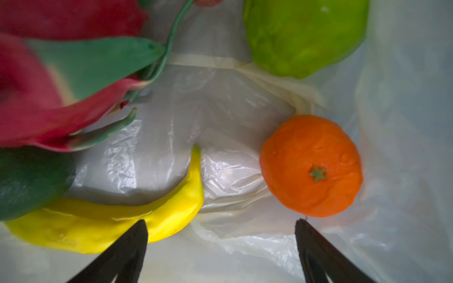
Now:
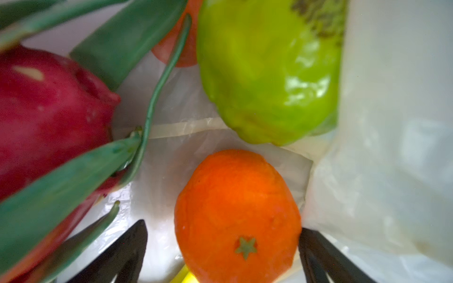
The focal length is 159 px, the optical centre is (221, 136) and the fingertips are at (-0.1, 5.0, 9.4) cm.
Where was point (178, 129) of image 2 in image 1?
[191, 59]
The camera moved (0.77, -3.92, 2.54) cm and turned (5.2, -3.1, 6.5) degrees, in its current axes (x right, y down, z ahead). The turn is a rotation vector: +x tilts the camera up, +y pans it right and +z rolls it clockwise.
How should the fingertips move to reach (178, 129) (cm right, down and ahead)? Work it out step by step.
Same point in image 1: (191, 59)
Lens distortion: small, but non-square pixels can throw off triangulation
Depth ~ 11.4 cm
Right of the camera = (x - centre x) * depth / focal length = (178 - 221) * 11.4 / 159 = -3.1 cm
Down from the camera = (y - centre y) * depth / focal length = (129 - 136) * 11.4 / 159 = -0.5 cm
Offset = (right, down, depth) - fingertips = (-3.1, -0.5, 11.4) - (-0.1, 5.0, 9.4) = (-3.0, -5.5, 2.0) cm
Between the fingers? no
